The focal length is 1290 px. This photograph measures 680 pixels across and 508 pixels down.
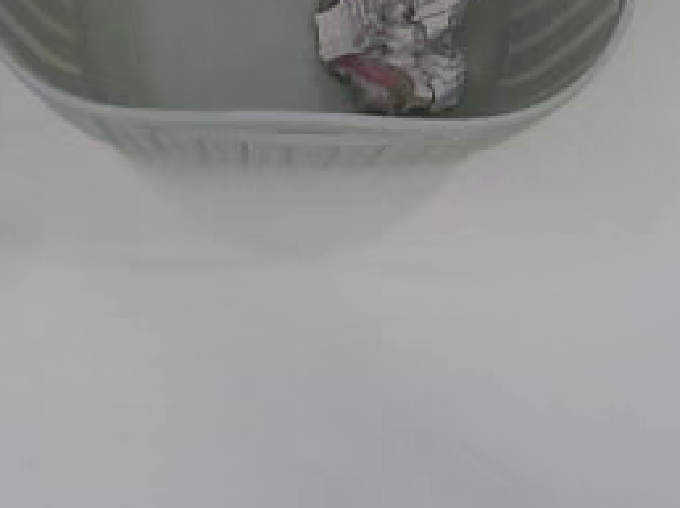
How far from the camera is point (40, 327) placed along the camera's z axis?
14.38 inches

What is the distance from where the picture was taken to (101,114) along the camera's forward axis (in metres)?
0.276

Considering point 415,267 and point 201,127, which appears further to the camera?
point 415,267

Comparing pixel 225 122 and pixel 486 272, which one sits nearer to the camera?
pixel 225 122

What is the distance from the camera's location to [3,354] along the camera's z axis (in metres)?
0.363

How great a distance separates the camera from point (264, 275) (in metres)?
0.372

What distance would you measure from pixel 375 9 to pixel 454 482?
0.136 m

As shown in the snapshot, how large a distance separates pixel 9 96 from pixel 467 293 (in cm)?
14.6

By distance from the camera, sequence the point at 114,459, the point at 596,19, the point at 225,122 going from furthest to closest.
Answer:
the point at 114,459 > the point at 596,19 > the point at 225,122

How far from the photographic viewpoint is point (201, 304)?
370 millimetres

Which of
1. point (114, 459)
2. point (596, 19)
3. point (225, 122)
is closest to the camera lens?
point (225, 122)

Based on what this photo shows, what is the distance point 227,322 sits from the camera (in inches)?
14.53

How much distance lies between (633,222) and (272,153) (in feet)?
0.385

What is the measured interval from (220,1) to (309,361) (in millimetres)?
110

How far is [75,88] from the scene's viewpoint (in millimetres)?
339

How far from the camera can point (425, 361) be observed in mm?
371

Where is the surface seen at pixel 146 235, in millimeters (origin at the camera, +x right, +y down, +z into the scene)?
(-56, -5, 372)

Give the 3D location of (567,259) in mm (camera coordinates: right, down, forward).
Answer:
(65, 2, 379)

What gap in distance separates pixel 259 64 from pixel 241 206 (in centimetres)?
4.2

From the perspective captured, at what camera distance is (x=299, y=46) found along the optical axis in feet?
1.254

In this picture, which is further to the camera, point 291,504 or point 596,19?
point 291,504

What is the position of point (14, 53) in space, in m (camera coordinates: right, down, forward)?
(-0.073, -0.045, 0.289)

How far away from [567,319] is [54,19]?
166 millimetres
